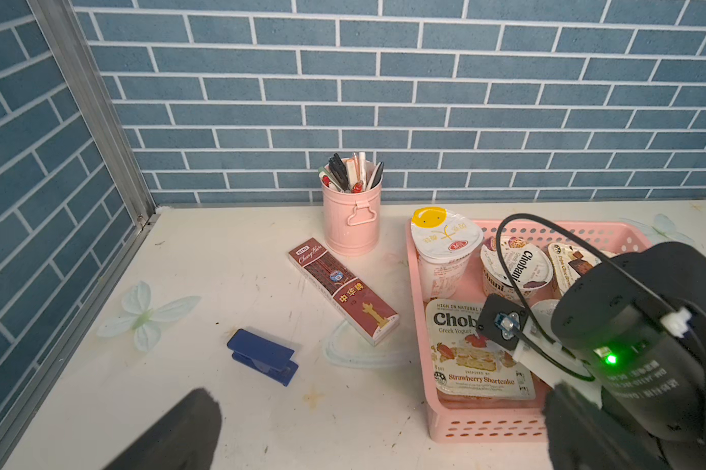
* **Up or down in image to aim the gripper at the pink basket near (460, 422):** down
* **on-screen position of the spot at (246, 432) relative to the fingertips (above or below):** below
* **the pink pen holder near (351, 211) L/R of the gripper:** left
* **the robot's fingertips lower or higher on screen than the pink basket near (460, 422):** higher
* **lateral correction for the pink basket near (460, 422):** right: 7.4 centimeters
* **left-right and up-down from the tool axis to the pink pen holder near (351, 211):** left: 4.1 centimeters, down: 15.8 centimeters
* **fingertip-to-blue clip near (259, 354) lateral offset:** left: 13.5 centimeters
